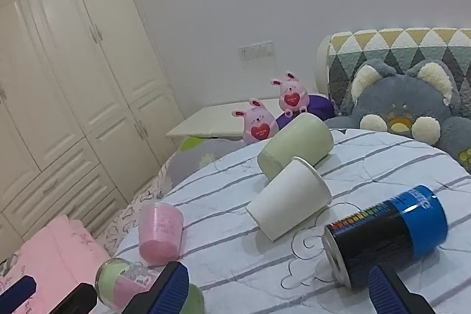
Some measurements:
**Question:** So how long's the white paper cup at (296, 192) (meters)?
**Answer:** I make the white paper cup at (296, 192) about 0.089 metres.

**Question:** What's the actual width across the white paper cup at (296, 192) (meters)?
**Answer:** About 0.060 metres, judging by the image.

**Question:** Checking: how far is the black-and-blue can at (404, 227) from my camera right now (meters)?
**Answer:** Maybe 0.222 metres.

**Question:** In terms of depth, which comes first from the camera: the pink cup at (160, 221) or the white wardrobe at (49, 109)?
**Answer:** The pink cup sits closer.

